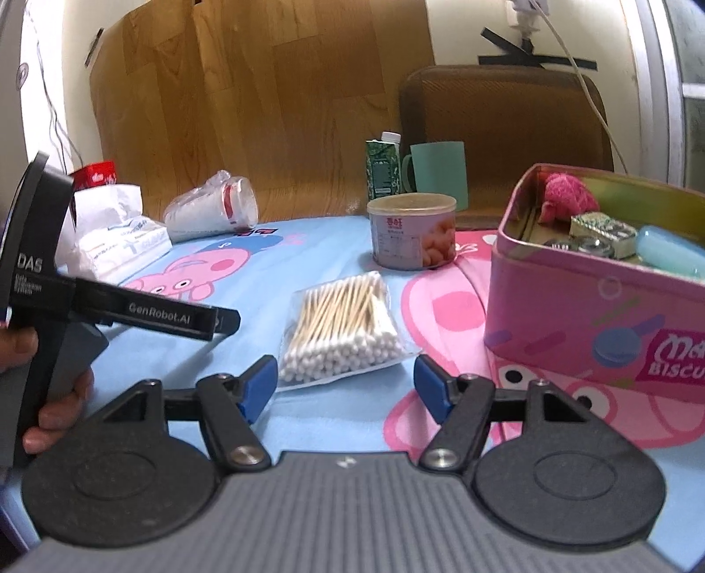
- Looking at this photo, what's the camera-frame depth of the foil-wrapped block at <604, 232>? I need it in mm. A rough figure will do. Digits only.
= 251
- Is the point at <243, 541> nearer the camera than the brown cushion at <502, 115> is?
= yes
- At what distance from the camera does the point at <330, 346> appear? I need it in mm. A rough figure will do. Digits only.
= 174
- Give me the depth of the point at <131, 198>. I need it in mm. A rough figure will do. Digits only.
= 430
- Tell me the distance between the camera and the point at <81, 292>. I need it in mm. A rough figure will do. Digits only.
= 138
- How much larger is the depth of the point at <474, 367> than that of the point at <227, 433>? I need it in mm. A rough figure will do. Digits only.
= 106
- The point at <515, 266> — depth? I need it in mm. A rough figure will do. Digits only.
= 149
